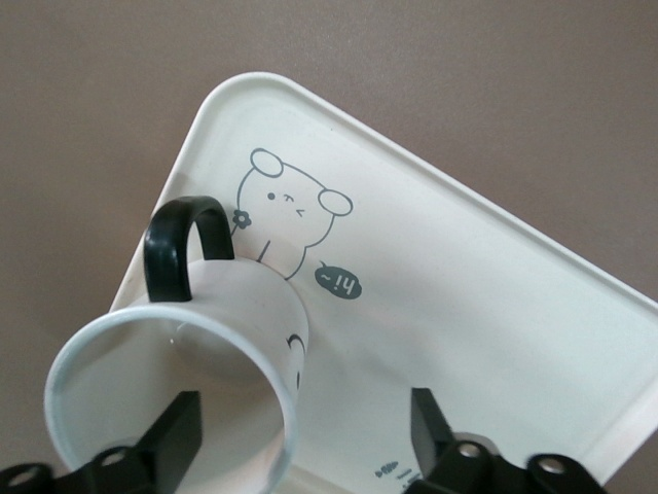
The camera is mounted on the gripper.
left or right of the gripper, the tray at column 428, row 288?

right

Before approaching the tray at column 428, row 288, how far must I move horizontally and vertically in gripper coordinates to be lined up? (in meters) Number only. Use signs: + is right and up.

(0.064, 0.036)

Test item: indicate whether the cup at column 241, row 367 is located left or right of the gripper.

left

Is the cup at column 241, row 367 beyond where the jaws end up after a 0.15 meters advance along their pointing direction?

No

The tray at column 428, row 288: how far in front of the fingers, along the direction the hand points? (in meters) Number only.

0.061

